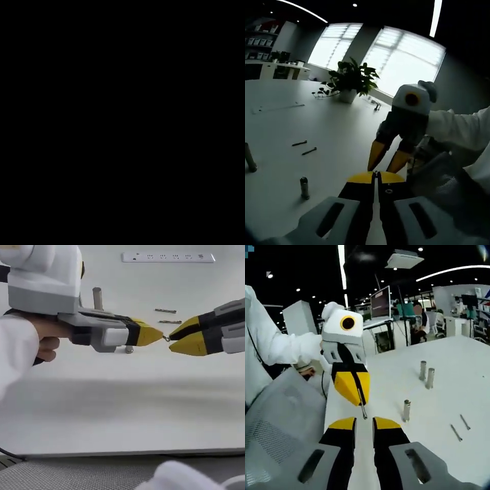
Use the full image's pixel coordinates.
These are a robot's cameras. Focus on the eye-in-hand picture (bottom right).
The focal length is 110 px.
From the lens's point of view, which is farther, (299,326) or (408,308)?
(299,326)

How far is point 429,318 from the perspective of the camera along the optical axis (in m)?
2.365

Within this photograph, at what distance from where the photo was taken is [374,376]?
425mm

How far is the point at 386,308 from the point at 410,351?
34.8 cm

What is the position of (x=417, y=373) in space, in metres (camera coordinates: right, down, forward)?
(0.190, 0.021, 0.382)

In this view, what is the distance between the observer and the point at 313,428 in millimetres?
244

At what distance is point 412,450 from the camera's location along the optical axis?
0.164 feet

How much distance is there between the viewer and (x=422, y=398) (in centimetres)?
26.9

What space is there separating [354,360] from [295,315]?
466.3cm

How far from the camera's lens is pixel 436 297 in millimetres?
3688

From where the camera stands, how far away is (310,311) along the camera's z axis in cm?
403.8

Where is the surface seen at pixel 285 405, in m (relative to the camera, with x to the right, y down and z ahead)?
(-0.213, 0.100, 0.211)

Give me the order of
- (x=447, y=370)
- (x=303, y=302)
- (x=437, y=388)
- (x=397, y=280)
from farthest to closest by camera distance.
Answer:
(x=303, y=302) → (x=397, y=280) → (x=447, y=370) → (x=437, y=388)

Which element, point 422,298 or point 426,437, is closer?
point 426,437

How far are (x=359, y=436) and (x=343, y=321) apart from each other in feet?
0.783

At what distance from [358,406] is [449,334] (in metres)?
3.575

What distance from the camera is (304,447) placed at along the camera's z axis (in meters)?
0.180
